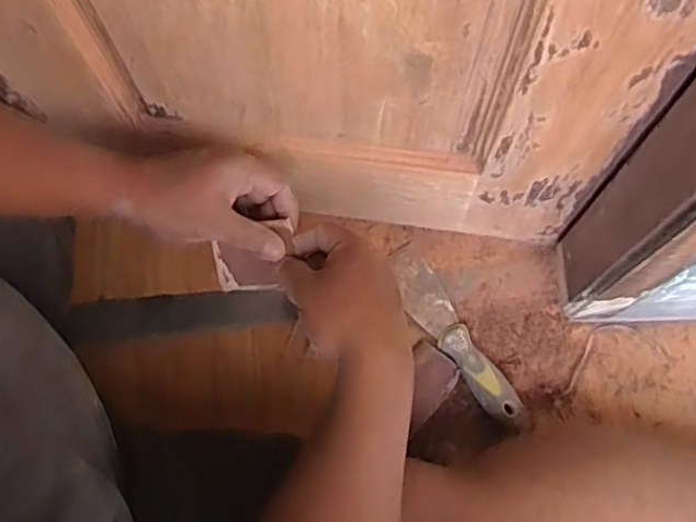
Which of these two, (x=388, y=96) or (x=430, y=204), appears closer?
(x=388, y=96)

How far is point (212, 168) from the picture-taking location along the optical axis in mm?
487

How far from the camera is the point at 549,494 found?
49.9 centimetres

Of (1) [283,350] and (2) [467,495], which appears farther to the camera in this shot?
(1) [283,350]

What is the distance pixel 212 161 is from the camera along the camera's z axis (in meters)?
0.488

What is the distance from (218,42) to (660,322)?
1.589 ft

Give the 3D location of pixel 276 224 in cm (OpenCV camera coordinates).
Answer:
(-5.5, -2.8, 51.1)

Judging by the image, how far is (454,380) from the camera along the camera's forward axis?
617 mm

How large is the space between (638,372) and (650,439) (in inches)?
2.78

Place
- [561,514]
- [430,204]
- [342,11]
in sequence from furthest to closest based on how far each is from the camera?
[430,204], [561,514], [342,11]

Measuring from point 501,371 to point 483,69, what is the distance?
30.9 cm

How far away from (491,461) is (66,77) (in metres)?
0.445

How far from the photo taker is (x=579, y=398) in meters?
0.625

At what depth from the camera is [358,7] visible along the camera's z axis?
38.8 cm

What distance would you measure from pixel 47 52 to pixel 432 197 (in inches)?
12.86

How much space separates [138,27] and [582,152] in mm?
324

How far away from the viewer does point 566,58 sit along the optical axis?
1.296ft

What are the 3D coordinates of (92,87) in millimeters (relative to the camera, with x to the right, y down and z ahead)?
(-195, -132, 508)

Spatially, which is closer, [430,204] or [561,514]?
[561,514]

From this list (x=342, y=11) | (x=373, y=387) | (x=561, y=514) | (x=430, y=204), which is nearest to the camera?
(x=342, y=11)

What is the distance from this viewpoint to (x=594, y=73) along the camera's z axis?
1.335 ft

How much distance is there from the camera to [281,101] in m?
0.501

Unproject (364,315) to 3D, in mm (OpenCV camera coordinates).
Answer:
(11, 37, 447)
